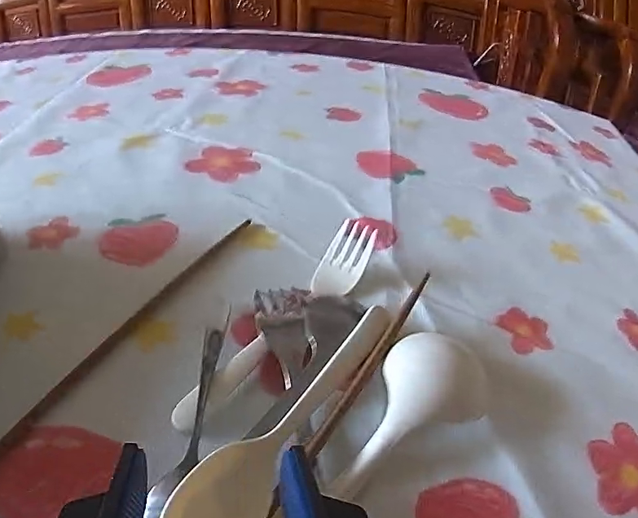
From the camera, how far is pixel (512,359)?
~24.5 centimeters
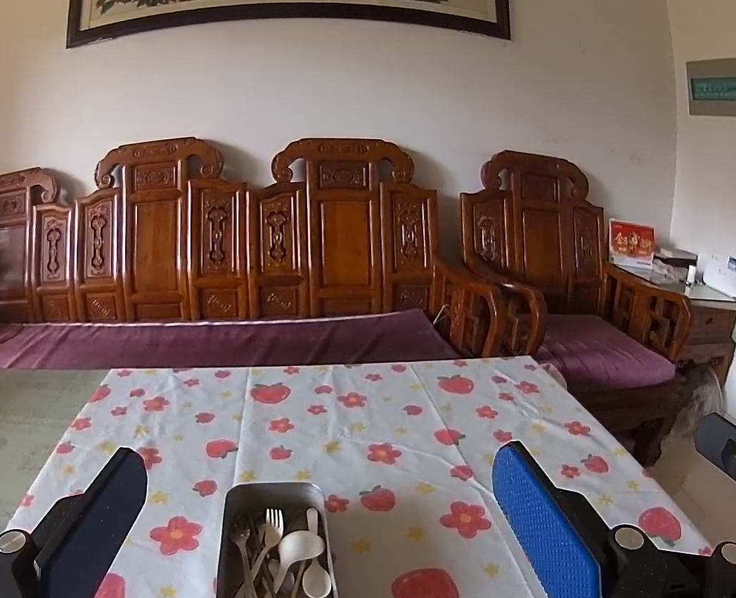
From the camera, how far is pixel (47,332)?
~129.2 centimeters
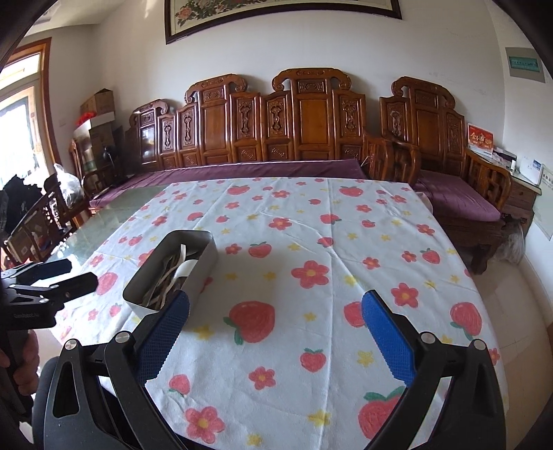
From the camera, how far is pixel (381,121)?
~112.6 centimeters
